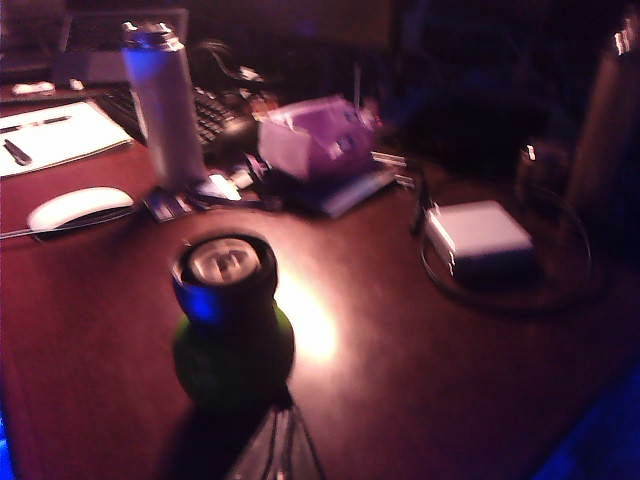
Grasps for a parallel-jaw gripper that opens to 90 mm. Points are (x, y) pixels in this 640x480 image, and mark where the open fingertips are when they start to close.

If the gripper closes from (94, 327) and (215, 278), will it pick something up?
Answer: No

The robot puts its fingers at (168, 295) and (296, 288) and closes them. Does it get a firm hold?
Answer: Yes

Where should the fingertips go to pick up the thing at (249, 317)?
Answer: [[161, 319], [297, 291]]

